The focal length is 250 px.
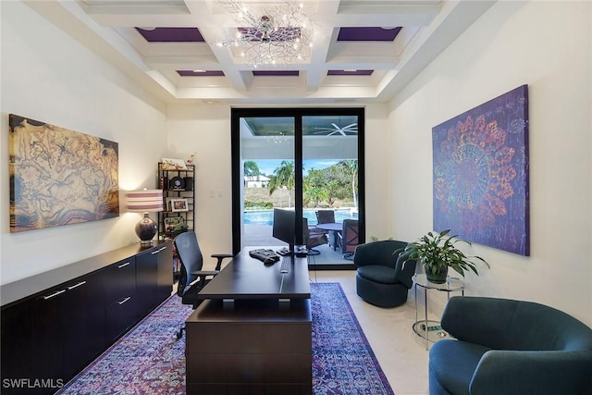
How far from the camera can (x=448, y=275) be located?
2646 mm

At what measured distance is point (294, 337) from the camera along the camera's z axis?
166cm

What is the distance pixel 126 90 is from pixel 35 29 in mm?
1172

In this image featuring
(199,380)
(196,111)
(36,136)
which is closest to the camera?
(199,380)

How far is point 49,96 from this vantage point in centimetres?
224

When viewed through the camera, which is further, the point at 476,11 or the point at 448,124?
the point at 448,124

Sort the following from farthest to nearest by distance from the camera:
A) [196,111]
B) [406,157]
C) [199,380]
[196,111] > [406,157] > [199,380]

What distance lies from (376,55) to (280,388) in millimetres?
3593

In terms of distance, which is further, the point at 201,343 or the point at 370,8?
the point at 370,8

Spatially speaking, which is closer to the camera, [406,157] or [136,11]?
[136,11]

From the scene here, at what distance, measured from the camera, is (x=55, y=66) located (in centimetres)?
231

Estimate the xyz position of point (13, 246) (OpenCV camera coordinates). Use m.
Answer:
(-2.15, 0.37, 1.93)

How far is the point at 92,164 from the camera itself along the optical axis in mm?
2646

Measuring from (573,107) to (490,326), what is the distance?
1440 mm

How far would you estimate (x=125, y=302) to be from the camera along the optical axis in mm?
2582

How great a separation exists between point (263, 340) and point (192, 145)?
3.74m

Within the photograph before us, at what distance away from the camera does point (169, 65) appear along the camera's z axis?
323 centimetres

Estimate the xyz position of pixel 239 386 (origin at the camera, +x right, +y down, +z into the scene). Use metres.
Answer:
(-0.37, 1.23, 1.65)

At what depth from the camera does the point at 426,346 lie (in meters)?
2.36

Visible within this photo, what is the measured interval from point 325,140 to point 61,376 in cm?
440

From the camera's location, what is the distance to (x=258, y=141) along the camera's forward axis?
15.8 feet

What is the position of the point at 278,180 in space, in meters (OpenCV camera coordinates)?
(-0.32, -0.31, 4.73)

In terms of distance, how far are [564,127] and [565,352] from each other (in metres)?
1.28
